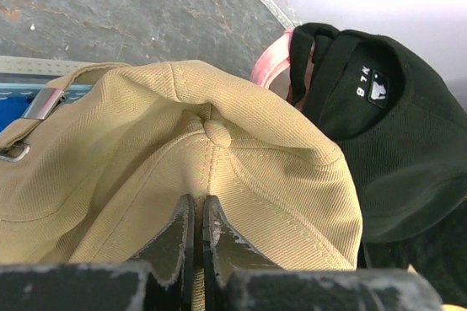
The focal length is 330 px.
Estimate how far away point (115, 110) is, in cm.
14.2
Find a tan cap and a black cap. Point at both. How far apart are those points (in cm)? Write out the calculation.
Tan cap: pixel (161, 131), depth ~ 15.9 cm
Black cap: pixel (378, 101), depth ~ 23.2 cm
Gap in the image plane ~ 14.7 cm
Depth gap = 23.2 - 15.9 = 7.3 cm
Distance = sqrt(gap in the image plane**2 + depth gap**2) = sqrt(14.7**2 + 7.3**2) = 16.4 cm
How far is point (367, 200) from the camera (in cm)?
24.1
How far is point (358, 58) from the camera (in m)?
0.240
